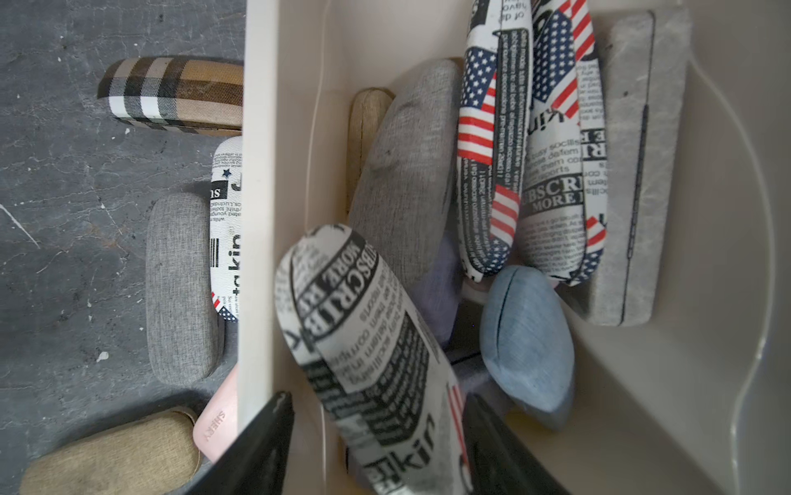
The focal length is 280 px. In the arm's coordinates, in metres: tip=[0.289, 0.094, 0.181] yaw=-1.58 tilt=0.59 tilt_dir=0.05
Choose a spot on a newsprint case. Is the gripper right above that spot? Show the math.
Newsprint case: at (367, 343)
Going straight down, the gripper lands at: (382, 405)
Gap right in the image ≈ -0.004 m
Gap up in the image ≈ 0.023 m
Image right, in the arm's axes = (cos(yaw), sin(yaw)) = (cos(-1.58), sin(-1.58)) = (-0.009, -1.000)
Image up, in the arm's axes = (-sin(yaw), cos(yaw)) = (1.000, -0.009)
Move = gap right * image right + gap up * image up = -0.004 * (-0.009, -1.000) + 0.023 * (1.000, -0.009) = (0.023, 0.004) m
Target = tip + move = (0.289, 0.094) + (0.023, 0.004) = (0.312, 0.098) m
Distance to move = sqrt(0.023^2 + 0.004^2) = 0.023 m
Lined up (within 0.02 m)? 0.023 >= 0.02, so no
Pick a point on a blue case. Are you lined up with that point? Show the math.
Blue case: at (526, 343)
Going straight down, the gripper lands at: (382, 405)
Gap right in the image ≈ 0.073 m
Gap up in the image ≈ 0.011 m
Image right, in the arm's axes = (cos(yaw), sin(yaw)) = (cos(-1.58), sin(-1.58)) = (-0.009, -1.000)
Image up, in the arm's axes = (-sin(yaw), cos(yaw)) = (1.000, -0.009)
Move = gap right * image right + gap up * image up = 0.073 * (-0.009, -1.000) + 0.011 * (1.000, -0.009) = (0.010, -0.073) m
Target = tip + move = (0.289, 0.094) + (0.010, -0.073) = (0.299, 0.021) m
Distance to move = sqrt(0.010^2 + (-0.073)^2) = 0.074 m
Lined up (within 0.02 m)? 0.074 >= 0.02, so no
